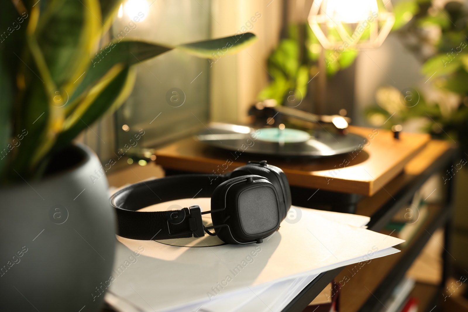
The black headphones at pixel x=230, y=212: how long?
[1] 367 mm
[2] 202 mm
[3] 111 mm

2

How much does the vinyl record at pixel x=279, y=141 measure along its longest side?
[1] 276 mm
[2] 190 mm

1

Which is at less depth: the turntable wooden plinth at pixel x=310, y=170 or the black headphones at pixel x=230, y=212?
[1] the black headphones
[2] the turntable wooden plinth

1

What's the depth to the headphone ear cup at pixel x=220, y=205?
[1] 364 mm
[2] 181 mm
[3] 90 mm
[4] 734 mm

4

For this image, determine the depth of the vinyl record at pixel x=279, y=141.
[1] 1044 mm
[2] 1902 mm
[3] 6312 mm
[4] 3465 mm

1

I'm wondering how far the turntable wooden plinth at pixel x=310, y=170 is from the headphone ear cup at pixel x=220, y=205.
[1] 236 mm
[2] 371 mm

1

